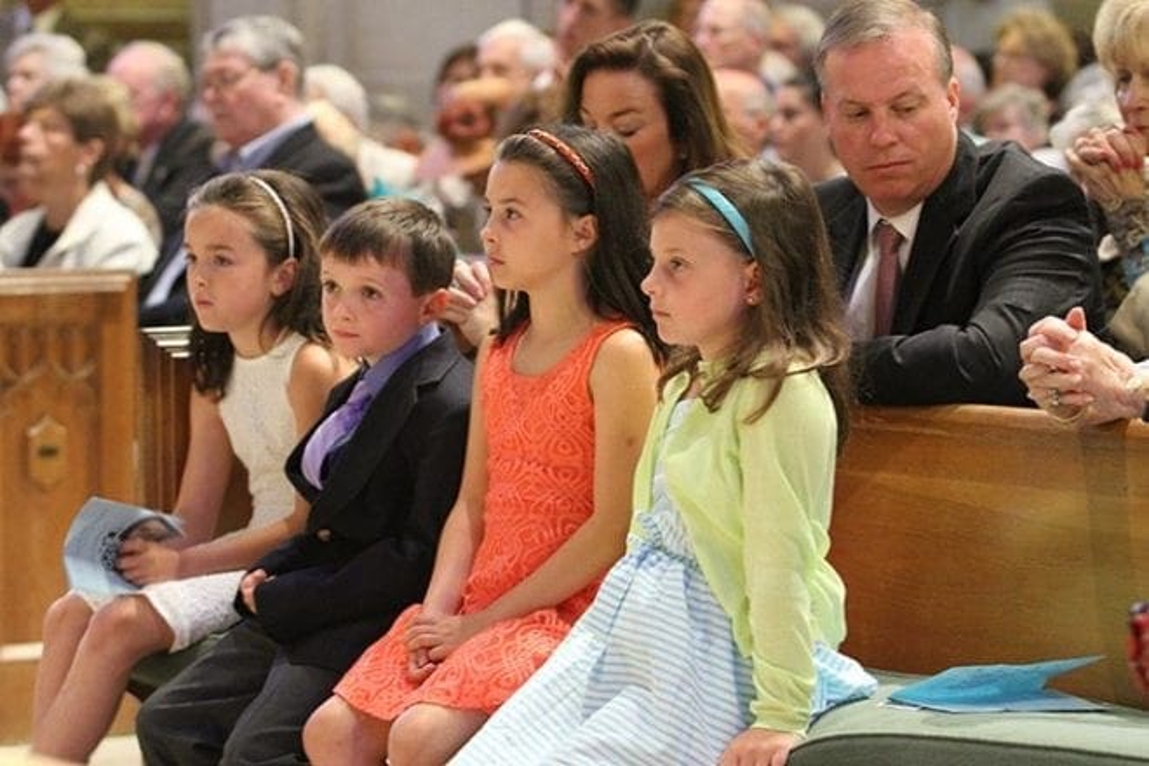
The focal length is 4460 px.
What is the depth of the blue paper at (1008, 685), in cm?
716.5
